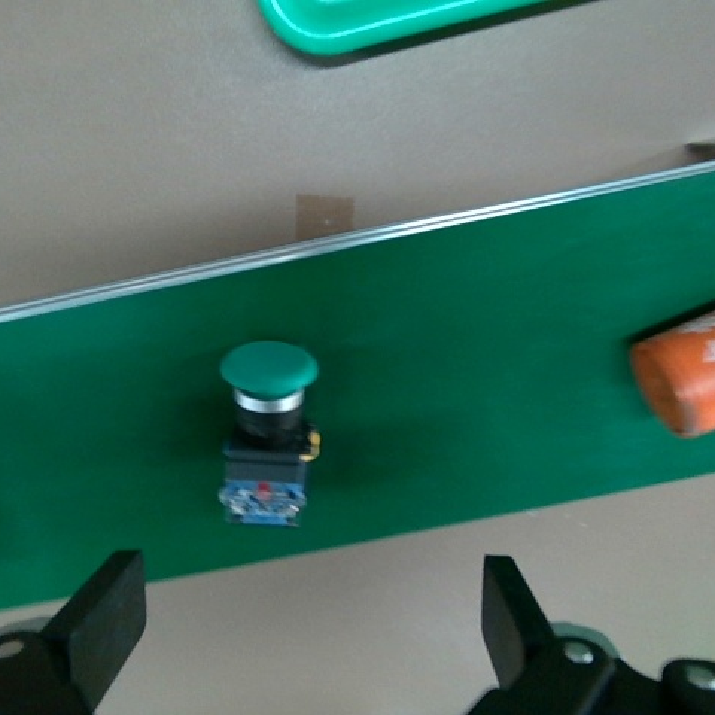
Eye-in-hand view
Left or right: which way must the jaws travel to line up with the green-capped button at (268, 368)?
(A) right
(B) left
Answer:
B
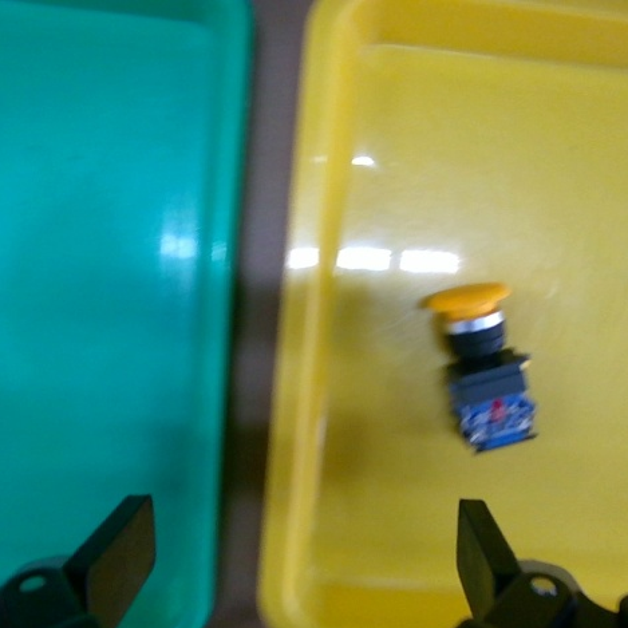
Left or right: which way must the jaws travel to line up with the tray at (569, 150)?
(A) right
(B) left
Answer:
A
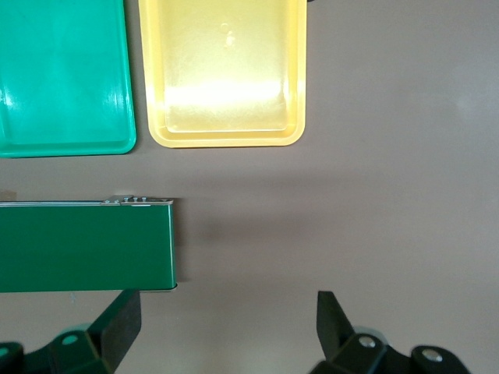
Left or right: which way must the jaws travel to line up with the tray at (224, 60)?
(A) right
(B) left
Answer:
B
